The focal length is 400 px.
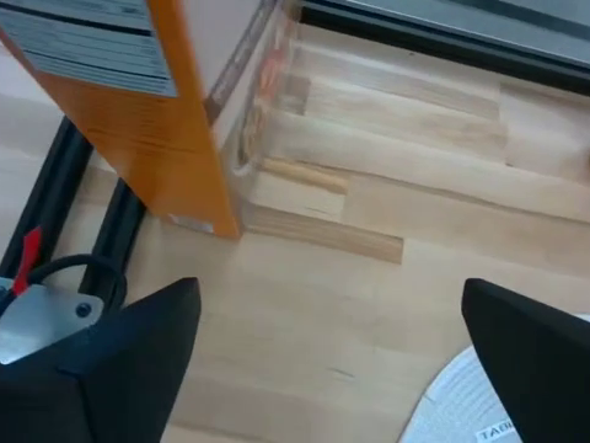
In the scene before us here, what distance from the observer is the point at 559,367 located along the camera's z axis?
2.82 inches

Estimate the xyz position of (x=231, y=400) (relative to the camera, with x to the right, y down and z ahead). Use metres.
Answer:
(-0.044, 0.123, 0.273)

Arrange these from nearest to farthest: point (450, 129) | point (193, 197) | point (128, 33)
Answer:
1. point (128, 33)
2. point (193, 197)
3. point (450, 129)

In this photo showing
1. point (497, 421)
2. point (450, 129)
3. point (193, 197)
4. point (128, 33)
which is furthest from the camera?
point (450, 129)

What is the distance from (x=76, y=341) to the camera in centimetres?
6.8

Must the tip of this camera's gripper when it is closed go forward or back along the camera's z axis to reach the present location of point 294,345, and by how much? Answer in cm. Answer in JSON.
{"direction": "forward", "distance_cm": 17.8}

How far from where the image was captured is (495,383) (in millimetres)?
91

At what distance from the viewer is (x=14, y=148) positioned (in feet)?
1.02

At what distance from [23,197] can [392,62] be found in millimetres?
331

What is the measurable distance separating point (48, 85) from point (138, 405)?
0.12m

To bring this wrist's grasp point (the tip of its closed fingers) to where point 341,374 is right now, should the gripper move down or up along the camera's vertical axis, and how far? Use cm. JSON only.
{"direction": "down", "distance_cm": 9.0}

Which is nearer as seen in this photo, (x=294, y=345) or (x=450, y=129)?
(x=294, y=345)

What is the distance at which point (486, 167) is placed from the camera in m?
0.35

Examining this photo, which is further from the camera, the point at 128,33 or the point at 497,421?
the point at 497,421

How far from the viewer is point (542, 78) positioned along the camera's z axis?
375 mm

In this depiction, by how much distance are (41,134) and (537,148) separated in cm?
42.5

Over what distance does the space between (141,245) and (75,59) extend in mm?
193

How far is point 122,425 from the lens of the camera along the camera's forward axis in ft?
0.22

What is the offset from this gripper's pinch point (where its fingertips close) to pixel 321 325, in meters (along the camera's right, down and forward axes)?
(0.009, 0.057, 0.184)

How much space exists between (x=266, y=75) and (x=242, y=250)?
0.14 metres

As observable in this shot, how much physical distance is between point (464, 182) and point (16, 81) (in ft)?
1.26

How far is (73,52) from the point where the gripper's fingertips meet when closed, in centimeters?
10.6

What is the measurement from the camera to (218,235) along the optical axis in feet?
1.00

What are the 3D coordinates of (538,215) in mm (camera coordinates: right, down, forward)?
(210, -5, 338)

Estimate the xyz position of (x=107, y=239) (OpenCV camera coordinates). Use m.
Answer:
(-0.130, 0.012, 0.276)

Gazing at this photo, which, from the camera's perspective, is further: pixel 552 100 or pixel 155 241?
pixel 552 100

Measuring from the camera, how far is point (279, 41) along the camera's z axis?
0.21 meters
